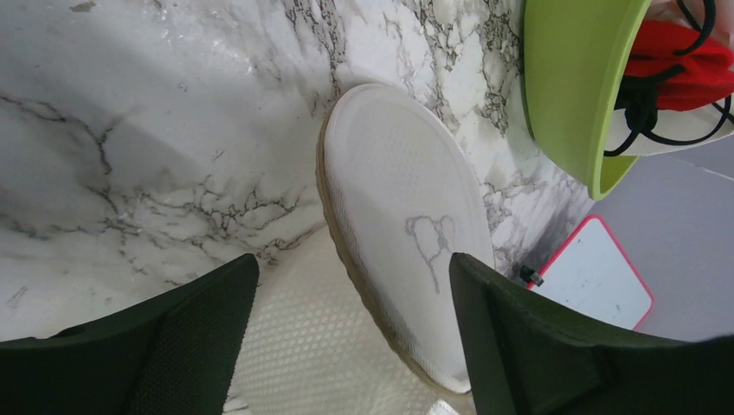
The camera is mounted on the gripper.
> Would pixel (260, 246) be more than 420 mm from the camera in this shot?
No.
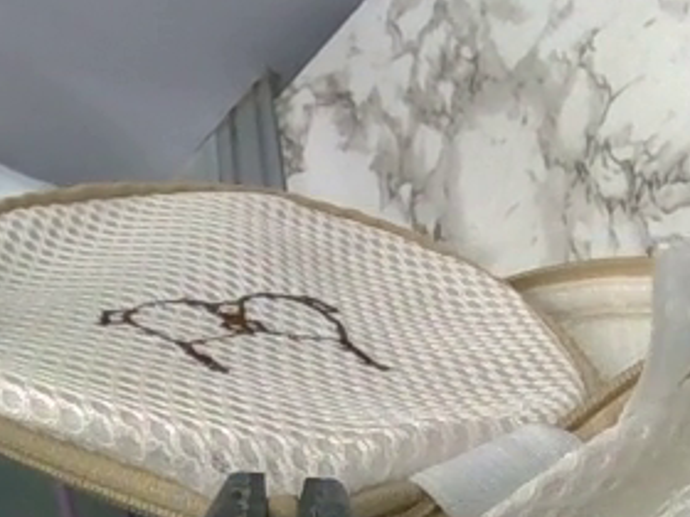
> Would pixel (311, 505) be more than 300 mm from the camera in this shot?
No.
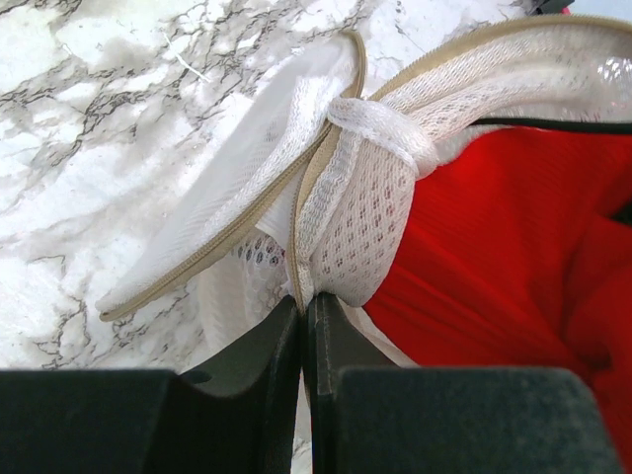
> Would pixel (415, 151) be more than 60 mm from the camera in this shot?
Yes.
